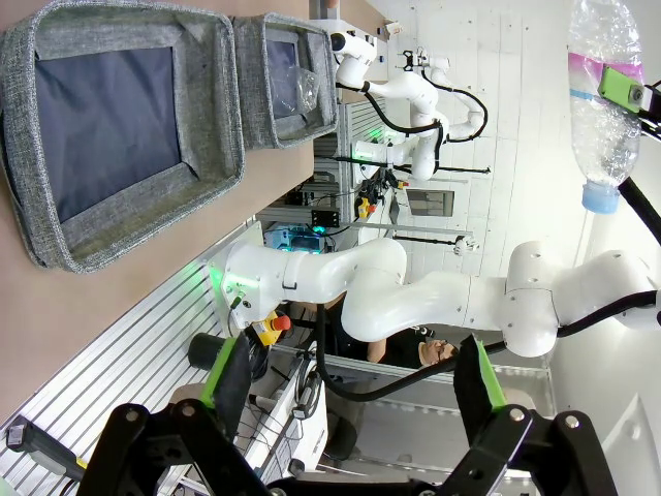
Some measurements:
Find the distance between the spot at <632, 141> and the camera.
8.0 inches
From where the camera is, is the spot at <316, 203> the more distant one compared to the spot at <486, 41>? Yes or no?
no
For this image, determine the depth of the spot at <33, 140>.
7.5 inches
